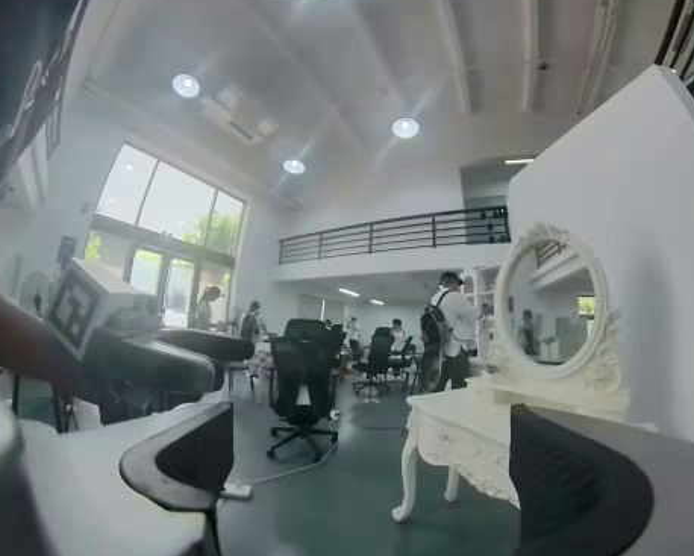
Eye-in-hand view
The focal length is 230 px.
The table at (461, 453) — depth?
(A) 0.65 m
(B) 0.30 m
A

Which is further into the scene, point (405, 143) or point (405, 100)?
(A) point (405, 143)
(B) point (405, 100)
A

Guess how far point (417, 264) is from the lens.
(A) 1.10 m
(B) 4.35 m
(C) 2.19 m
B

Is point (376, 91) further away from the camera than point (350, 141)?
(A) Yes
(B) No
B

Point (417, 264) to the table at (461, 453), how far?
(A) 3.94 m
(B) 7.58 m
A

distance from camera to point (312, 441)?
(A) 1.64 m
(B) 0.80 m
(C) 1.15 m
A

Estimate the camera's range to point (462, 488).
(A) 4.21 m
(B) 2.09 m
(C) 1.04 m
C

